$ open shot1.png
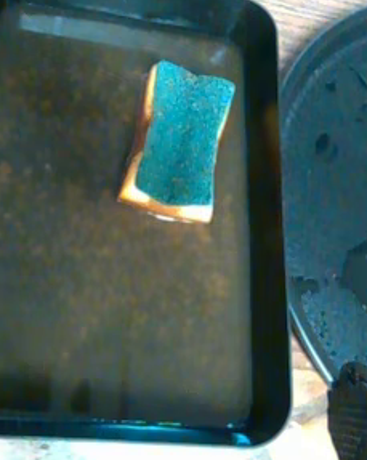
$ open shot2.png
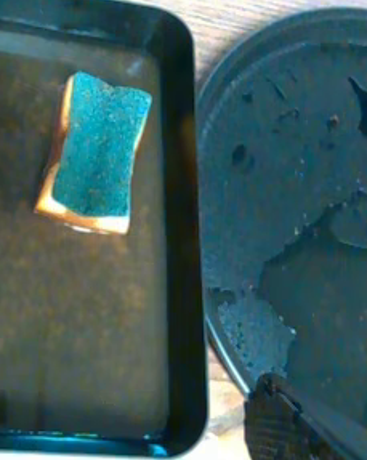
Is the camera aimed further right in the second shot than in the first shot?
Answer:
Yes
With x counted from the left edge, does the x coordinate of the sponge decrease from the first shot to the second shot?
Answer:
Yes
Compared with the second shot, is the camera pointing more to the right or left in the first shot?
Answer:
Left
